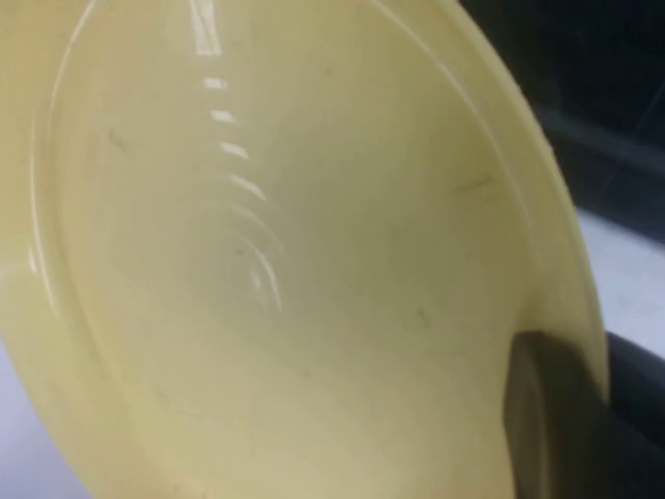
How far is pixel column 614, row 222 from me, looking through this camera?
A. 17 cm
B. 35 cm
C. 158 cm
D. 75 cm
B. 35 cm
is pixel column 617, row 484 more distant from the lens than pixel column 566, row 378
A. No
B. Yes
A. No
Camera-wise, pixel column 40, row 436 or pixel column 629, row 404, which is closer?
A. pixel column 40, row 436
B. pixel column 629, row 404
B. pixel column 629, row 404
What is the distance between the camera and pixel column 596, row 472?
A. 14 cm
B. 7 cm
B. 7 cm
